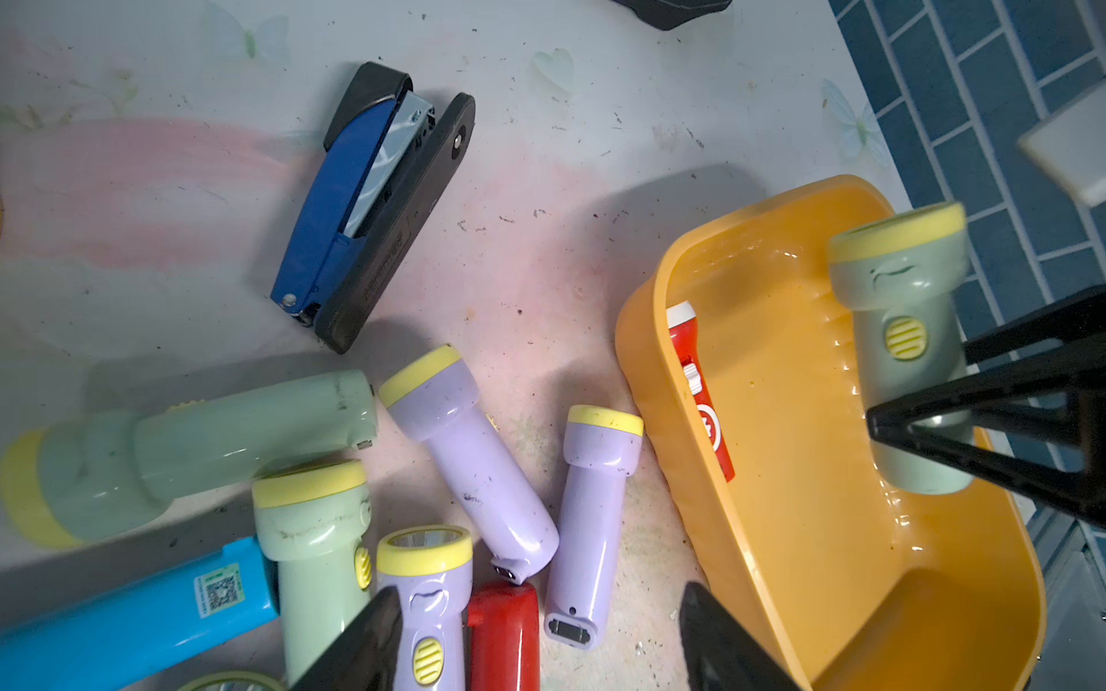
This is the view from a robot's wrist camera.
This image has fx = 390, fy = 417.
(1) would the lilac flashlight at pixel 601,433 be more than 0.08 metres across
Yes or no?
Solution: No
